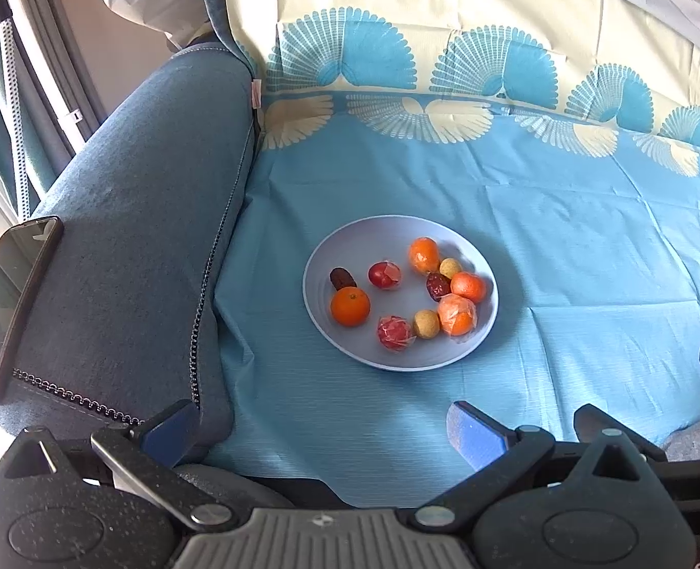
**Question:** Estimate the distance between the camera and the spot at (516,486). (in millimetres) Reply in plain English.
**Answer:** Depth: 69 mm.

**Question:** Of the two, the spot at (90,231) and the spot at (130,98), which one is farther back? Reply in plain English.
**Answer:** The spot at (130,98) is the more distant one.

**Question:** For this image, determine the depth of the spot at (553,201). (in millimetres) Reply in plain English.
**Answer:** Looks like 500 mm.

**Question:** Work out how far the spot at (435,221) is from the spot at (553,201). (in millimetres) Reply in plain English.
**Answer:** Roughly 200 mm in a straight line.

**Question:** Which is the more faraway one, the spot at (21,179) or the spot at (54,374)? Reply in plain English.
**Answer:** That would be the spot at (21,179).

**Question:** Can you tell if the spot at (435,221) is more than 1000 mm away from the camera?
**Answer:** No.

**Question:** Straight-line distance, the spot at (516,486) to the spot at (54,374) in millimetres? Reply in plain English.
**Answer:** The distance is about 251 mm.

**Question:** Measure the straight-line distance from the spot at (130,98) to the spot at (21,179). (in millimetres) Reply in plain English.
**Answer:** Close to 286 mm.

